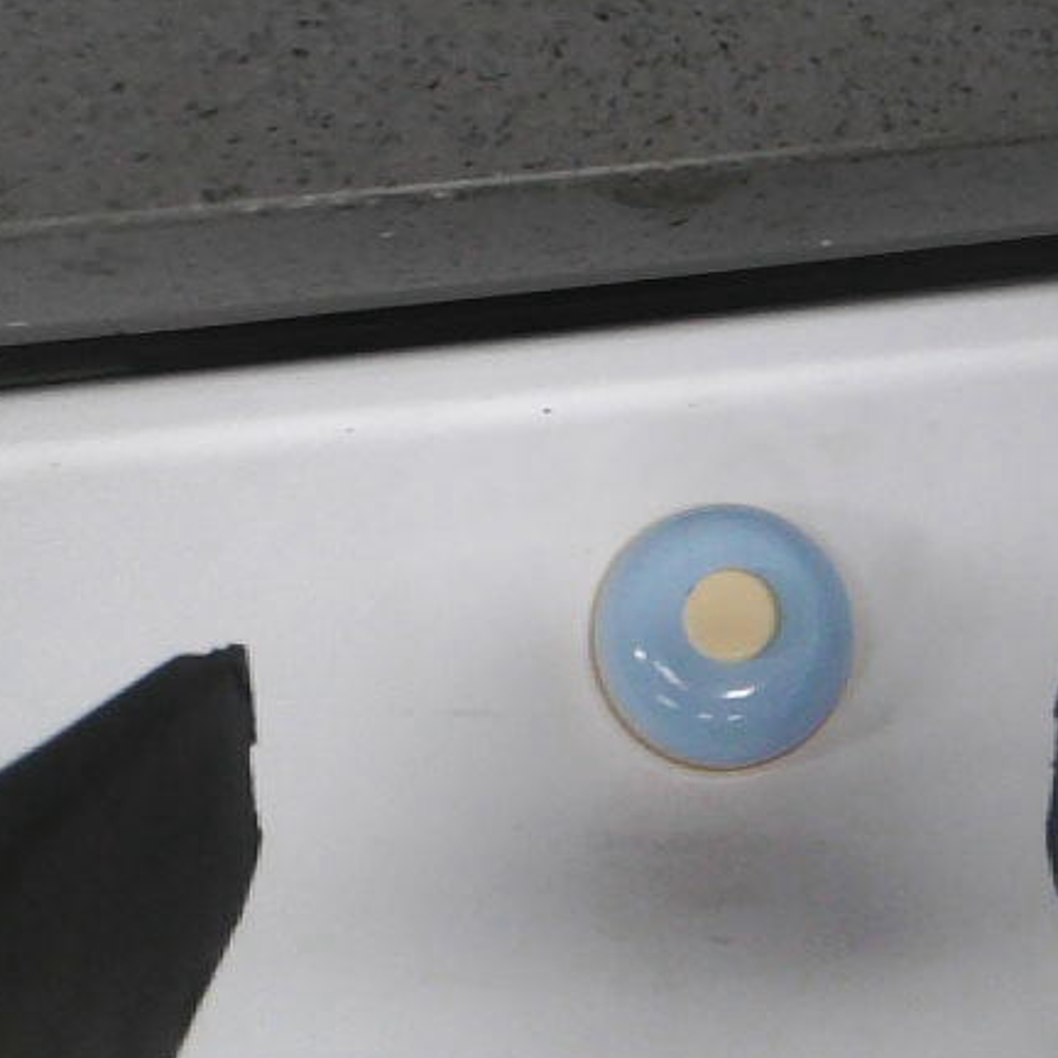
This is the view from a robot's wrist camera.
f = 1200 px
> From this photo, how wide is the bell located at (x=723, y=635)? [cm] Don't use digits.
Six centimetres
